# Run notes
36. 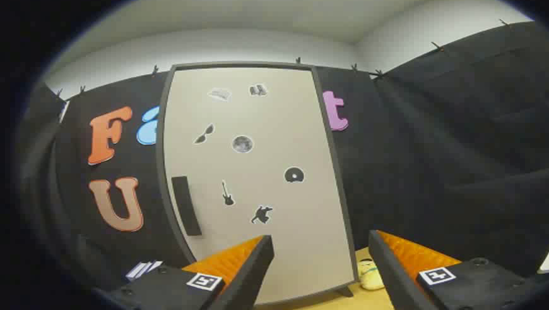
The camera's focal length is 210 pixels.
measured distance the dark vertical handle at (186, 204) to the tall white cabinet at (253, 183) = 150 millimetres.
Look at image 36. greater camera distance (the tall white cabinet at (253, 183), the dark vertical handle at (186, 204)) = The tall white cabinet.
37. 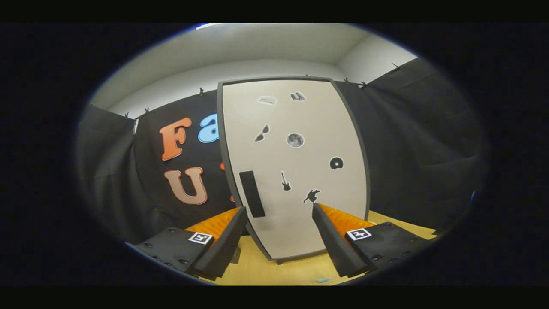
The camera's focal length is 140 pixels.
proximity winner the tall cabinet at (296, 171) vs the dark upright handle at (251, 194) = The dark upright handle.
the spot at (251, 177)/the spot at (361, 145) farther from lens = The spot at (361, 145).
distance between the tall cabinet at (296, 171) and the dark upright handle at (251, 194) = 128 millimetres.
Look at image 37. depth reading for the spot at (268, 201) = 337 millimetres.
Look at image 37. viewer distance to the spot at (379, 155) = 1001 millimetres.
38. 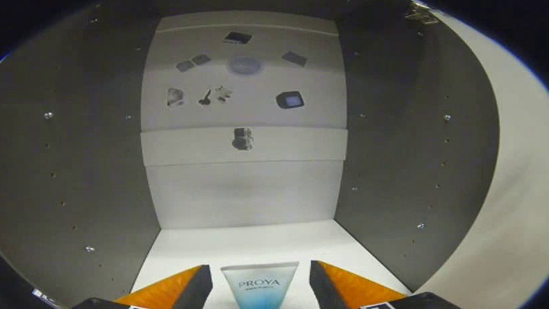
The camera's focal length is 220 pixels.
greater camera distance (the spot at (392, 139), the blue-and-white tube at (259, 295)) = The spot at (392, 139).
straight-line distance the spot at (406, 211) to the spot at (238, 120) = 316 millimetres.
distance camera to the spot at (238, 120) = 387 millimetres.
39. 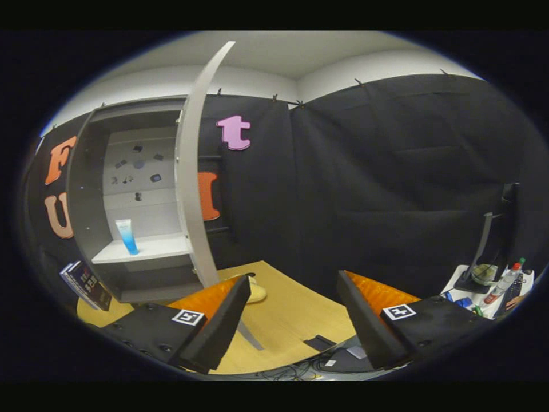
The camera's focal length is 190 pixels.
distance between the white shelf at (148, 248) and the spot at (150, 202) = 265 millimetres.
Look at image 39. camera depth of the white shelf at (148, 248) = 523 millimetres.
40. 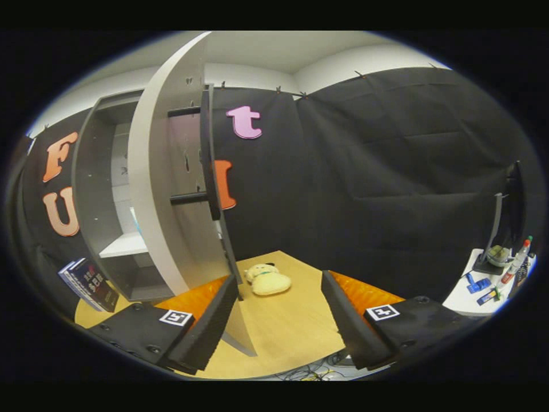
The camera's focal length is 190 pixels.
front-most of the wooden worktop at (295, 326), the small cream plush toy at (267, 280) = The wooden worktop.
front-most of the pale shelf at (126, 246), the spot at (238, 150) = The pale shelf at (126, 246).
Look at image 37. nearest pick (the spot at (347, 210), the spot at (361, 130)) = The spot at (347, 210).
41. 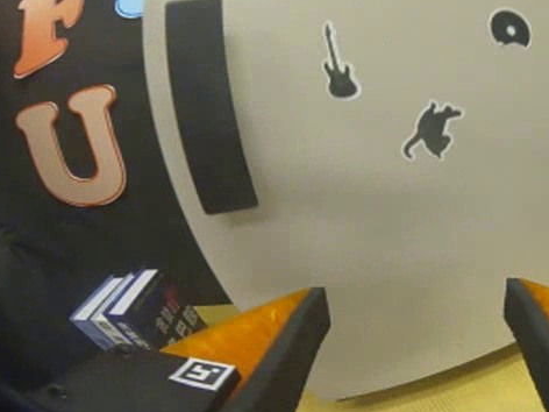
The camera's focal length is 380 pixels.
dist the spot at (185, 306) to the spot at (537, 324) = 513 millimetres.
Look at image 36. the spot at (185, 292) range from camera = 66 millimetres.
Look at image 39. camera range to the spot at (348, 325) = 448 millimetres.
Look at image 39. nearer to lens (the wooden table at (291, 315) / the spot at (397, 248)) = The wooden table at (291, 315).
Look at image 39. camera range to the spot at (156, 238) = 655 millimetres.
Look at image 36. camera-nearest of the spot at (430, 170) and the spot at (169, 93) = The spot at (169, 93).
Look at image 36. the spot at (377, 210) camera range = 1167 millimetres.
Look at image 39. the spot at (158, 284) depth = 607 millimetres.
